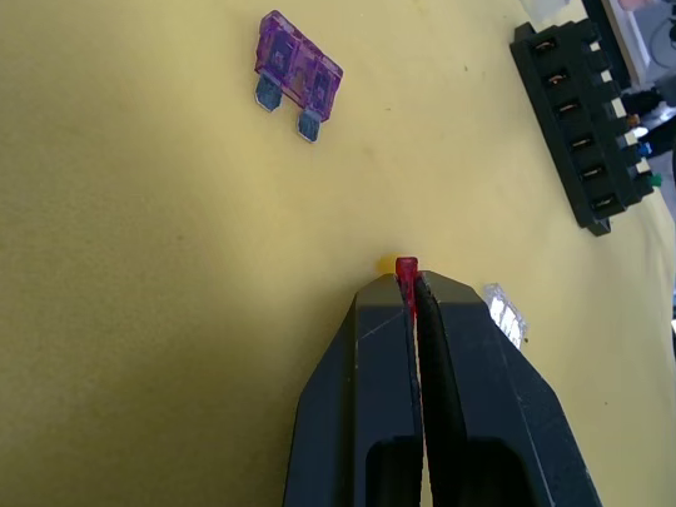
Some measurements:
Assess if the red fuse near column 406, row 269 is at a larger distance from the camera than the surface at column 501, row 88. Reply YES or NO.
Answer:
NO
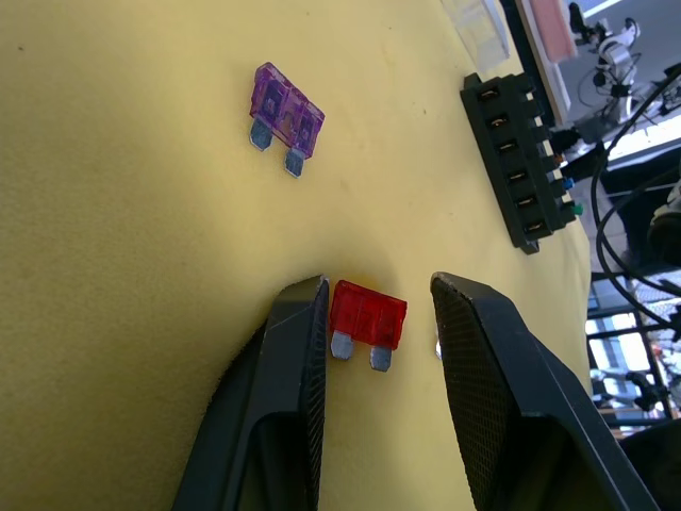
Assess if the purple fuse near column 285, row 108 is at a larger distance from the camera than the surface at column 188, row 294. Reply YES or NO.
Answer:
YES
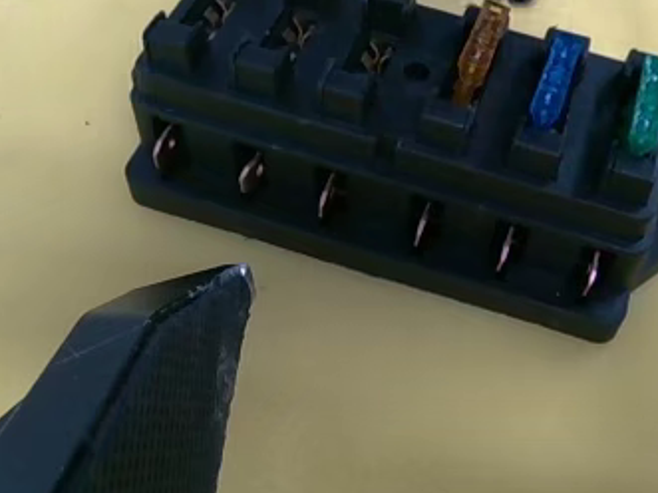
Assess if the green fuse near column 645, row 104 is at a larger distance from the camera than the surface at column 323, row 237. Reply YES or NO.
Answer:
NO
